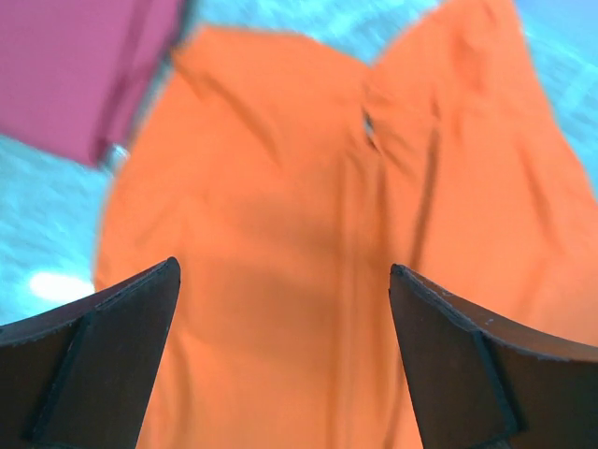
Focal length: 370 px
Operator: Moving forward 30 centimetres along where it's aimed, does the hand stay short of the orange cloth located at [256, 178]?
Robot: no
Operator: Does reaching the orange cloth mean moving the hand left or right?
Robot: left
